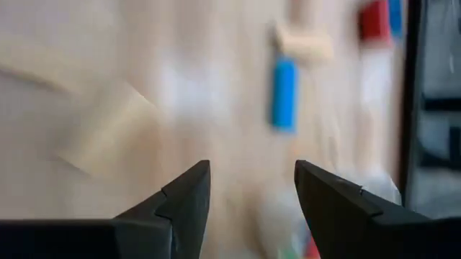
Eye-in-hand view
the blue bar located at (284,93) separation from fingertips (mm) = 160
the tan block located at (109,126) separation from fingertips (mm) = 147
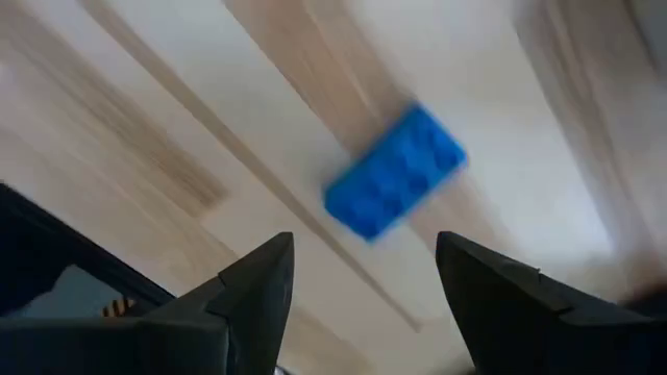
the short blue studded brick located at (394,183) separation from fingertips (mm) = 59
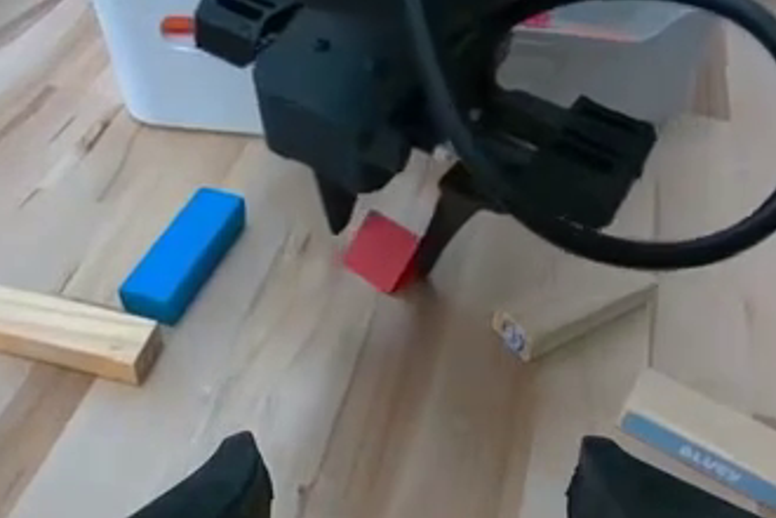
the tan bar located at (574,319) separation from fingertips (mm) = 236
